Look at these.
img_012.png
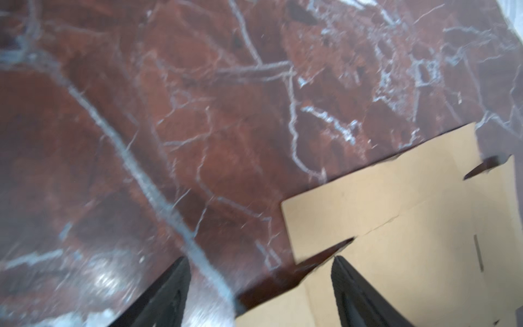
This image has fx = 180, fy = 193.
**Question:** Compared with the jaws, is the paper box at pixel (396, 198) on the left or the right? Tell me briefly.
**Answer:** Right, I think.

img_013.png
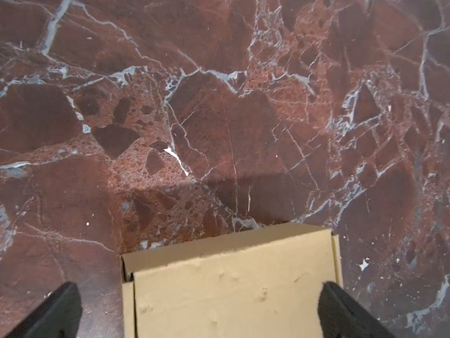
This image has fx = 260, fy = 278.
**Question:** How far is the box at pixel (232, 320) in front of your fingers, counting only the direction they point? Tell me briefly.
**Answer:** 4.2 centimetres forward.

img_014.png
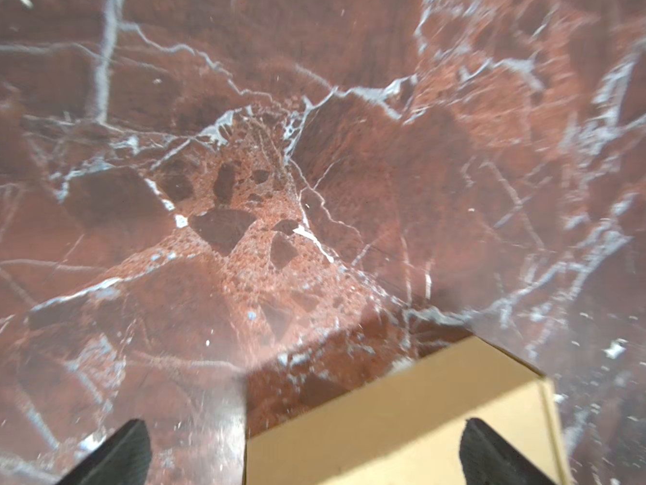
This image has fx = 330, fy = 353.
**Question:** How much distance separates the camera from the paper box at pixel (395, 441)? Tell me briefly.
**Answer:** The paper box at pixel (395, 441) sits about 14.9 centimetres away.

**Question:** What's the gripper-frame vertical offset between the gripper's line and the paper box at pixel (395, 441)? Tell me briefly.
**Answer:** Should be 5.2 centimetres down.

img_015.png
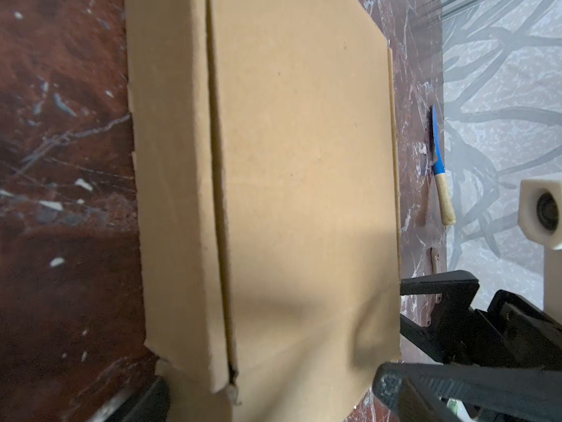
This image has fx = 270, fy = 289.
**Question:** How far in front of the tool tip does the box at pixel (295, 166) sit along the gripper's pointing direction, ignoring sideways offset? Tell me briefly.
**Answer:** It's 4.1 centimetres.

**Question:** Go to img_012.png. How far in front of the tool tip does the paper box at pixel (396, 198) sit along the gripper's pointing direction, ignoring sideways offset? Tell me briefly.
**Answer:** 7.3 centimetres more.

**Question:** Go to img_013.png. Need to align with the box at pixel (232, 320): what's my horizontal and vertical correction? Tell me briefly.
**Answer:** Adjust 2.1 centimetres to the right and 7.8 centimetres down.

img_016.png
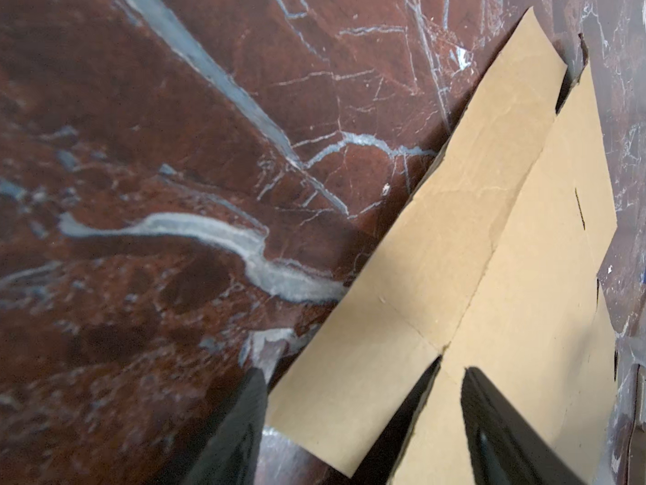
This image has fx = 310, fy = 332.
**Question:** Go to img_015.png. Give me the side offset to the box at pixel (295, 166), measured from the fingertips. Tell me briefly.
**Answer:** Around 0.6 centimetres to the right.

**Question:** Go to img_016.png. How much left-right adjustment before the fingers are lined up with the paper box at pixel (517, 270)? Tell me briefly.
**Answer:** That's 9.5 centimetres to the right.

